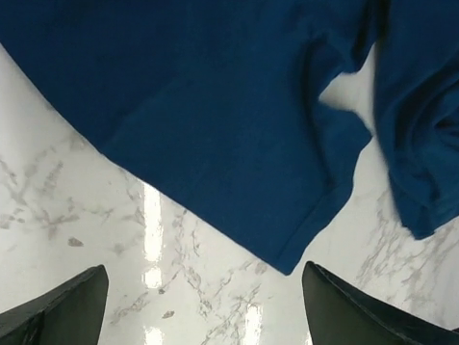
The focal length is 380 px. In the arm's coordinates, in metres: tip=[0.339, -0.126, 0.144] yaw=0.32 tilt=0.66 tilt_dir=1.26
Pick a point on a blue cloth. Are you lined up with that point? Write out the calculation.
Blue cloth: at (194, 90)
Spot straight below the gripper: (125, 192)
Gap right in the image ≈ 0.052 m
Gap up in the image ≈ 0.067 m
Image right, in the arm's axes = (cos(yaw), sin(yaw)) = (cos(0.32), sin(0.32)) = (0.949, 0.315)
Image up, in the arm's axes = (-sin(yaw), cos(yaw)) = (-0.315, 0.949)
Move = gap right · image right + gap up · image up = 0.052 · (0.949, 0.315) + 0.067 · (-0.315, 0.949) = (0.028, 0.080) m
Goal = tip + move = (0.339, -0.126) + (0.028, 0.080) = (0.367, -0.046) m
Distance to move = √(0.028² + 0.080²) = 0.085 m
Lined up (within 0.02 m)? 0.085 ≥ 0.02, so no
